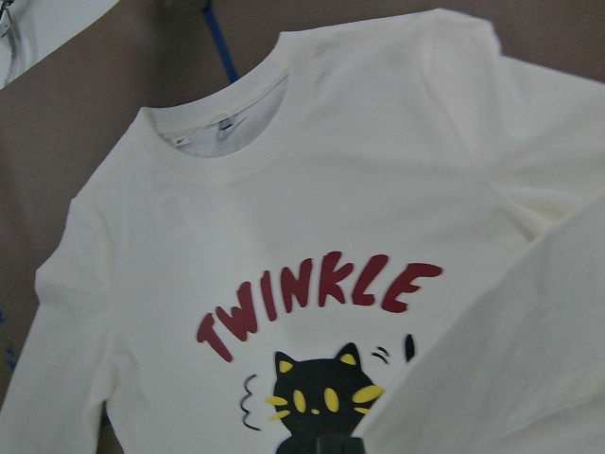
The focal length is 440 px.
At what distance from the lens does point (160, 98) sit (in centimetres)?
44.3

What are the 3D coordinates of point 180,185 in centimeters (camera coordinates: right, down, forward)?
(-12.3, -4.0, 43.5)

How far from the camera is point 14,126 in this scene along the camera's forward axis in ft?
1.678

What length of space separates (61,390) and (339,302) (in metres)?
0.343

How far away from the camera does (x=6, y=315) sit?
51.9 centimetres

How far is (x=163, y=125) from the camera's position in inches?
17.34

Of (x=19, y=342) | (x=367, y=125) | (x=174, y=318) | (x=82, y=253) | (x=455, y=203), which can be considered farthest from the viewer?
(x=19, y=342)

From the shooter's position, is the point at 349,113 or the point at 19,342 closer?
the point at 349,113

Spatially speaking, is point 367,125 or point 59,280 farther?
point 59,280

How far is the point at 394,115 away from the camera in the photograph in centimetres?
36.4

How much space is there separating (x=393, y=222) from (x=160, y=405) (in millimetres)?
298

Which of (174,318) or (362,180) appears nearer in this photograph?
(362,180)

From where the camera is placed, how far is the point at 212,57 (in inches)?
16.62

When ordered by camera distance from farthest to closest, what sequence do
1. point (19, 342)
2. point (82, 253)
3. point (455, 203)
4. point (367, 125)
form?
point (19, 342) > point (82, 253) > point (367, 125) > point (455, 203)

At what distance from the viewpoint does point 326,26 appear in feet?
1.256

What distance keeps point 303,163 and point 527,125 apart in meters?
0.181

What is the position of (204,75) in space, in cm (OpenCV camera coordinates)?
(-9.6, -14.6, 42.5)

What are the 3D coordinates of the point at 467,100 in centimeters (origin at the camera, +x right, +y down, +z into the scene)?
(12.9, -9.9, 34.5)

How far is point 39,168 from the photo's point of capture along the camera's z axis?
49.9 cm

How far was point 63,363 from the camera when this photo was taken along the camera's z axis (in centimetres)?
48.8

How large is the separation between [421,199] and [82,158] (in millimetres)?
362

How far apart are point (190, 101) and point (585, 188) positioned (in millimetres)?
350

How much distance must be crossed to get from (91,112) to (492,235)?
420mm
